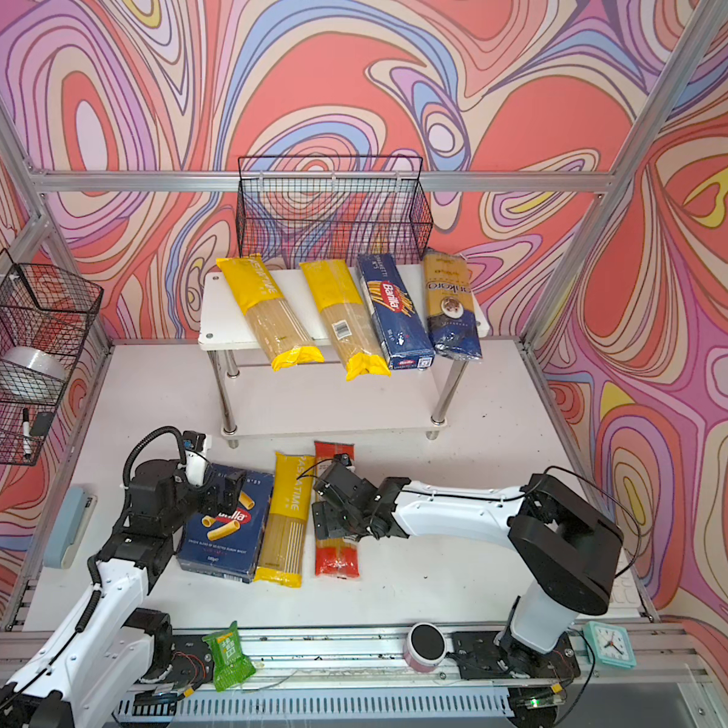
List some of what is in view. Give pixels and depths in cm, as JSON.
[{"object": "blue Barilla rigatoni box", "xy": [229, 545], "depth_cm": 80.8}, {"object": "yellow spaghetti bag", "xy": [349, 327], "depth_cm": 72.4}, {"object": "clear blue spaghetti bag", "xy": [451, 313], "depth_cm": 75.5}, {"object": "blue Barilla spaghetti box", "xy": [408, 348], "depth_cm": 69.3}, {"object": "green snack packet", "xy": [230, 666], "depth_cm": 72.9}, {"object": "silver tape roll", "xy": [27, 374], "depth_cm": 70.6}]
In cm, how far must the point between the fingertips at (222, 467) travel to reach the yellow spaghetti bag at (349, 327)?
35.8
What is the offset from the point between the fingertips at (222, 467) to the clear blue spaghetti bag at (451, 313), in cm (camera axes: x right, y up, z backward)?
40.3, 27.8, 8.9
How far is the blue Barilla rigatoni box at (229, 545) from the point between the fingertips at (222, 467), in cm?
14.1
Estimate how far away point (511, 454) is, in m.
1.016
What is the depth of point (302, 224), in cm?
102.9
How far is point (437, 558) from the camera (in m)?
0.873
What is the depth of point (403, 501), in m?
0.620
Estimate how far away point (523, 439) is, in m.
1.051
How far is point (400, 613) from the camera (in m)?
0.801
